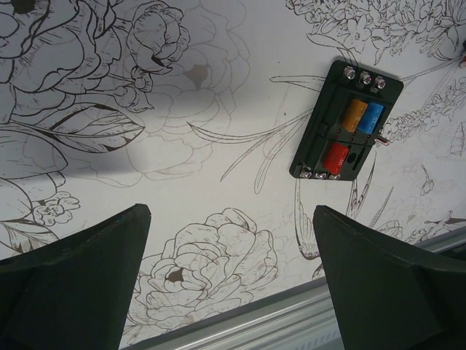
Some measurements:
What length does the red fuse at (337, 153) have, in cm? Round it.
2 centimetres or so.
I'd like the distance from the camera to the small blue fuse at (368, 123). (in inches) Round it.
I'd estimate 7 inches.
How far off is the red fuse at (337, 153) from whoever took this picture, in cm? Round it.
Its depth is about 19 centimetres.
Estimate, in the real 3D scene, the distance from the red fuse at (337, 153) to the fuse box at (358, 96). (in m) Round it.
Looks like 0.04 metres.
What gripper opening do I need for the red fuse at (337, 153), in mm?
I'd estimate 12 millimetres.
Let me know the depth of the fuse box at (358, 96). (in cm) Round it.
It's 18 centimetres away.
